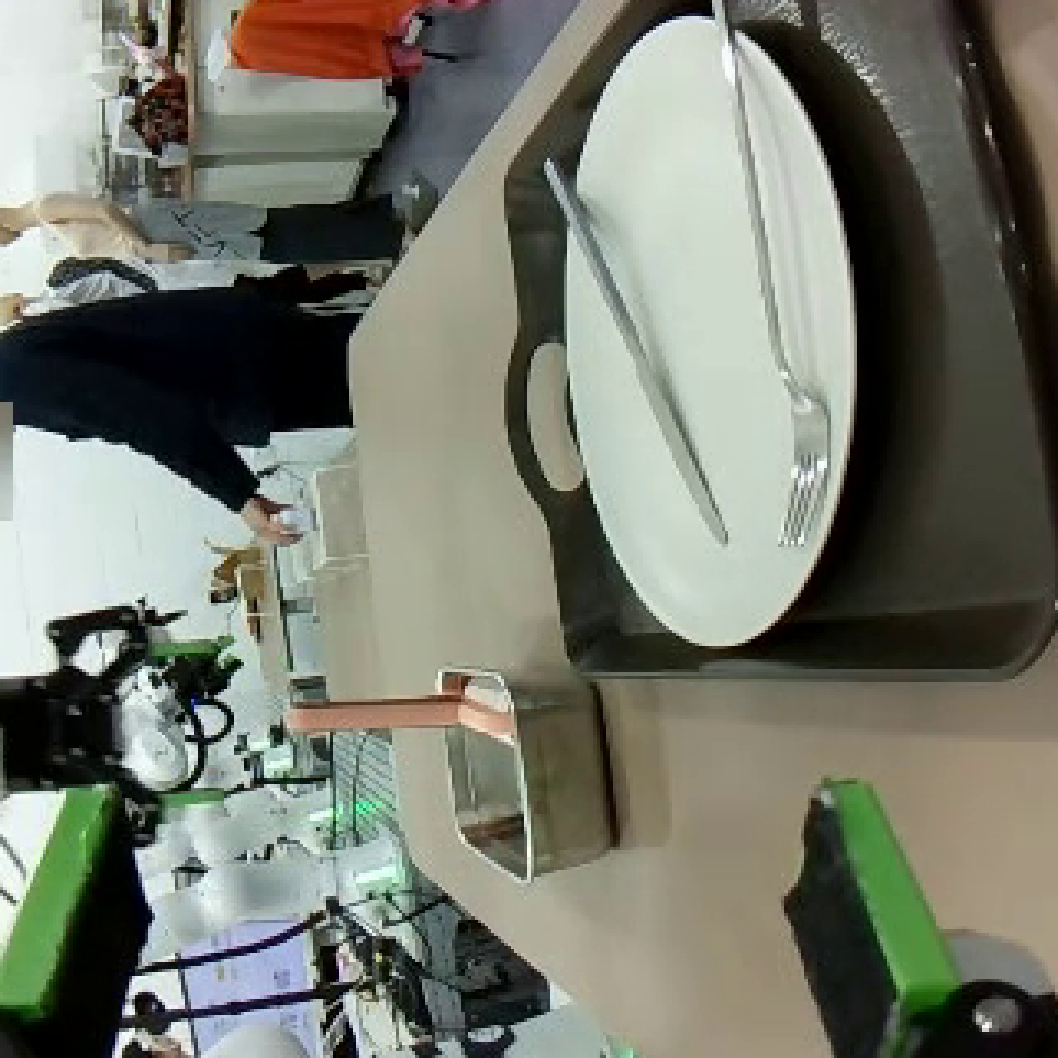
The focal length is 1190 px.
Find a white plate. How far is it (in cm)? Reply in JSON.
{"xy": [660, 179], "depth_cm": 51.1}
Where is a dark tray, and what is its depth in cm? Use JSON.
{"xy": [937, 585], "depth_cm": 37.6}
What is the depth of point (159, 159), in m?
4.059
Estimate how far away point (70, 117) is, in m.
4.375
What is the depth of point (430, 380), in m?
1.004
